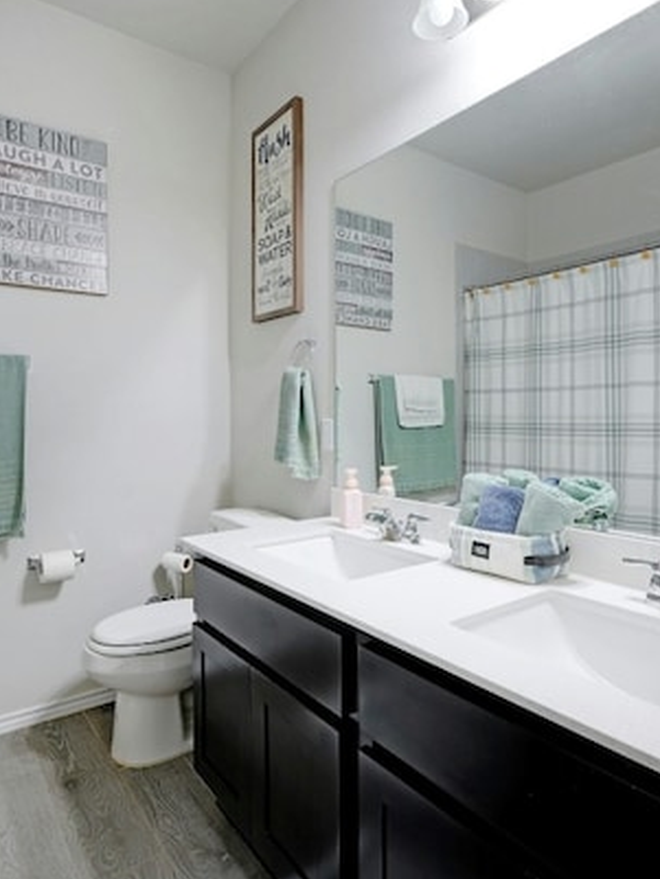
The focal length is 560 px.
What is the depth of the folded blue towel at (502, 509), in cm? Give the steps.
Endpoints: (504, 484), (492, 532)
Actual size ≈ 10.8 cm
Apparent size = √((504 − 492)² + (532 − 484)²) = 49 px
Depth = focal length × actual size ÷ apparent size = 560 × 10.8 ÷ 49 = 123.4 cm
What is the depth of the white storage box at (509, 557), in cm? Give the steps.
Endpoints: (450, 550), (569, 560)
Actual size ≈ 24.3 cm
Apparent size = √((569 − 450)² + (560 − 550)²) = 119 px
Depth = focal length × actual size ÷ apparent size = 560 × 24.3 ÷ 119 = 114.4 cm
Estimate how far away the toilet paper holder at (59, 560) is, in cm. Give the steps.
Endpoints: (27, 566), (86, 558)
Actual size ≈ 21.7 cm
Apparent size = √((86 − 27)² + (566 − 558)²) = 60 px
Depth = focal length × actual size ÷ apparent size = 560 × 21.7 ÷ 60 = 202.5 cm
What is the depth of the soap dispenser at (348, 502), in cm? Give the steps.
Endpoints: (349, 467), (351, 529)
Actual size ≈ 19.2 cm
Apparent size = √((351 − 349)² + (529 − 467)²) = 62 px
Depth = focal length × actual size ÷ apparent size = 560 × 19.2 ÷ 62 = 173.4 cm
